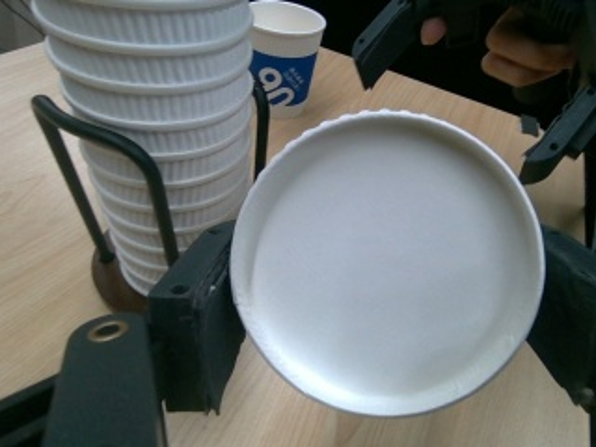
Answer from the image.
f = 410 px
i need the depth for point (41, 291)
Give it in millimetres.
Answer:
256 mm
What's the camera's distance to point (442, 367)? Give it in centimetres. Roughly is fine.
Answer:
8 cm
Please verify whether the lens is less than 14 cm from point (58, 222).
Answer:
No
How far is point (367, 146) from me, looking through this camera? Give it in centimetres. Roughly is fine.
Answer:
8 cm
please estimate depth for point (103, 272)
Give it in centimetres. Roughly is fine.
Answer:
26 cm
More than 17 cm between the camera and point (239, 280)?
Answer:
No
